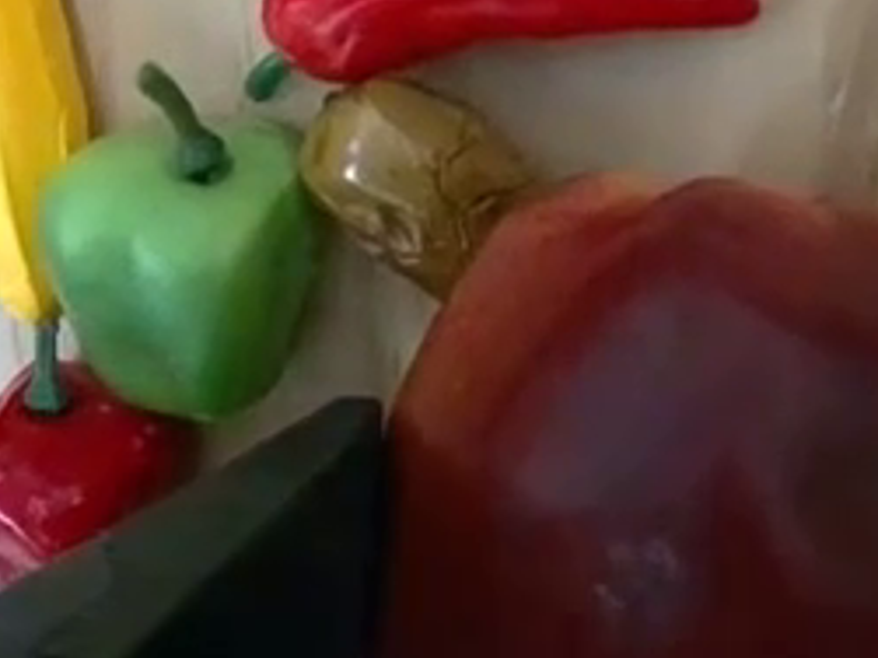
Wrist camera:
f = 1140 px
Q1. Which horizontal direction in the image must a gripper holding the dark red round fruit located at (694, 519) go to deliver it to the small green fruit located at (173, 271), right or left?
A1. Left

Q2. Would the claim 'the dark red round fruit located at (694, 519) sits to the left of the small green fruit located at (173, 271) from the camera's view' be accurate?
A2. No

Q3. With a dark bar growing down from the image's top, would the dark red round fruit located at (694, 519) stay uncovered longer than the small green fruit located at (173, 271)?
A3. Yes

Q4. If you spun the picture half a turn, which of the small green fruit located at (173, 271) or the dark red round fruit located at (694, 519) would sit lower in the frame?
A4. The small green fruit

